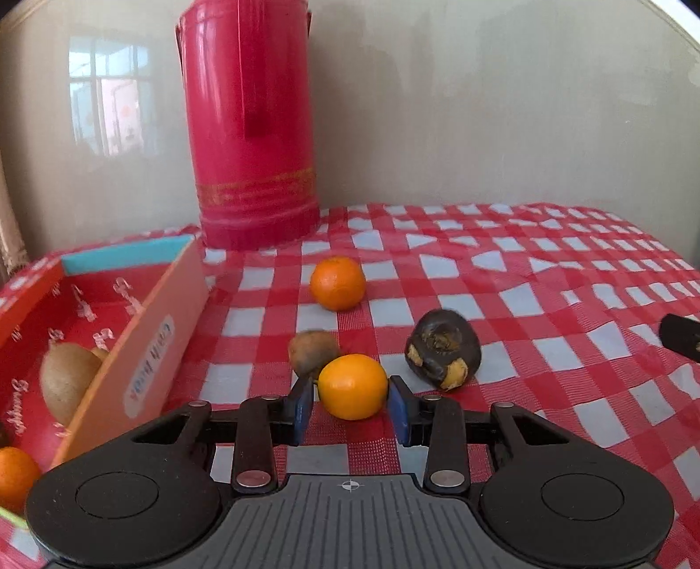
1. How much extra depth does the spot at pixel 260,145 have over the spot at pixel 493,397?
12.9 cm
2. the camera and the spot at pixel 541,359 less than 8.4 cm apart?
No
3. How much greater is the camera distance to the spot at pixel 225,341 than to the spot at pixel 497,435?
13.6 cm
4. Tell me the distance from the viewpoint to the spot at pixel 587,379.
16.8 cm
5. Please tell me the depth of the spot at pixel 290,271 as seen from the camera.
30.0 cm
